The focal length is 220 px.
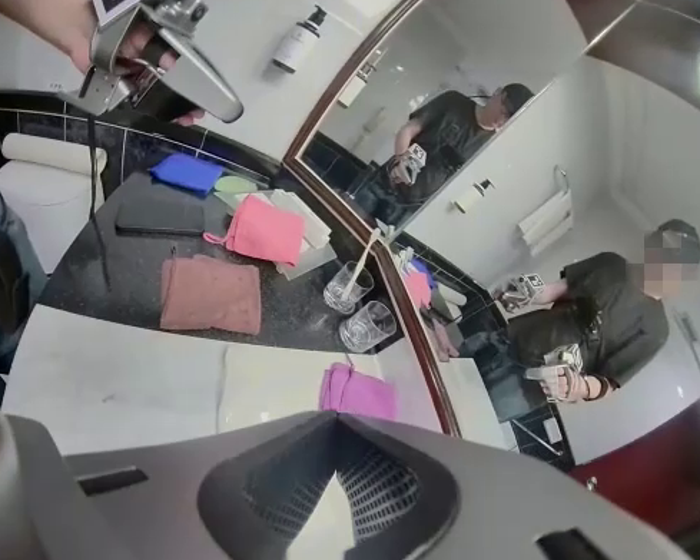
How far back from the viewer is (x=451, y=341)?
0.772 metres

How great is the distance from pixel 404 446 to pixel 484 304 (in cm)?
185.6

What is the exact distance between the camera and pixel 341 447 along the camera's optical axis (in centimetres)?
9.1

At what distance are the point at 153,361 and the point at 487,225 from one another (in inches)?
50.97

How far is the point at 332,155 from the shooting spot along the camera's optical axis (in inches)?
65.27

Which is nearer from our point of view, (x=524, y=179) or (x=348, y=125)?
(x=524, y=179)

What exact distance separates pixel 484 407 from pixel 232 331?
861mm

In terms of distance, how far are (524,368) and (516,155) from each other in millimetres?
844

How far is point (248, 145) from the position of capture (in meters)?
0.533

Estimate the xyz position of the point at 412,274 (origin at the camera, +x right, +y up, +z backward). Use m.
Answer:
(0.223, 0.022, -0.754)

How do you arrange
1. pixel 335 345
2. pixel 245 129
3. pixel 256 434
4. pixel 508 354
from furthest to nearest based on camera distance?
pixel 508 354
pixel 245 129
pixel 335 345
pixel 256 434

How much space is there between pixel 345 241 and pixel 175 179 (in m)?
0.452

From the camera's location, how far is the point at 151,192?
337mm

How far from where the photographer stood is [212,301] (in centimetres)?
29.2

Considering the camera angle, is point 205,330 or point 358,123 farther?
point 358,123

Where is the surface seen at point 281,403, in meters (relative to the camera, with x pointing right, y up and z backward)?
(-0.100, -0.179, -0.277)

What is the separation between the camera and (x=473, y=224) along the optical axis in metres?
0.973

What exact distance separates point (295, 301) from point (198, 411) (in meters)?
0.262

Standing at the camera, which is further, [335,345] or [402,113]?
[402,113]

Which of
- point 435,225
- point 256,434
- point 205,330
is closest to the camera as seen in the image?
point 256,434

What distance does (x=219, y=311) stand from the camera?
0.279 m

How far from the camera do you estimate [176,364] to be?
0.719 ft

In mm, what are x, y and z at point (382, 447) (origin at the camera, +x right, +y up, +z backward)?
(14, -67, -72)
